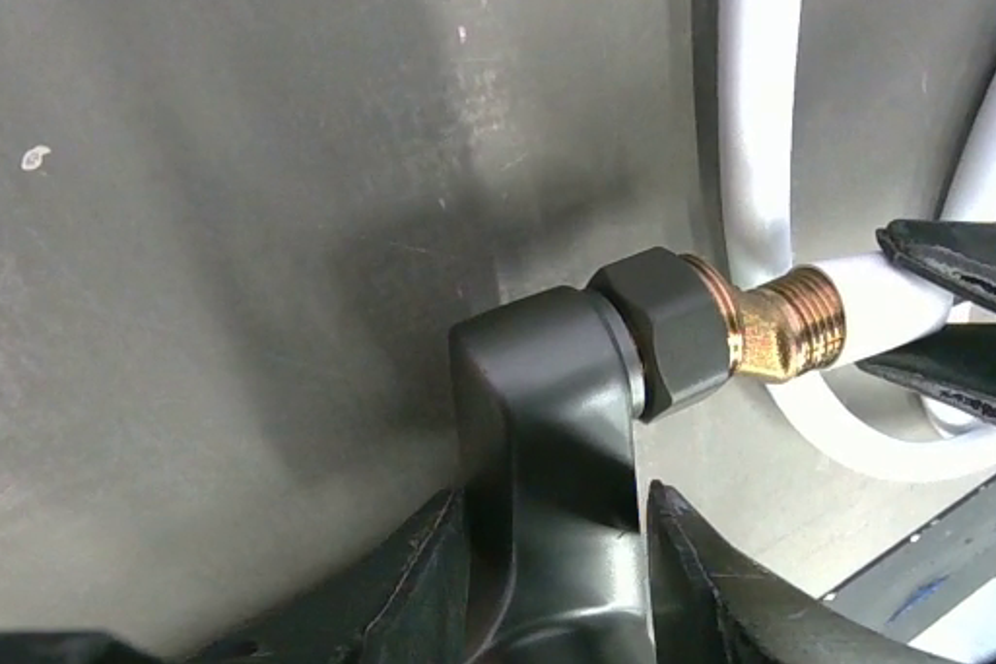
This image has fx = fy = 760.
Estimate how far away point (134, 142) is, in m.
0.10
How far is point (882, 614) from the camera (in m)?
0.39
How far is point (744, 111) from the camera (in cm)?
14.1
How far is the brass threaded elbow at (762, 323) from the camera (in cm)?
14.9
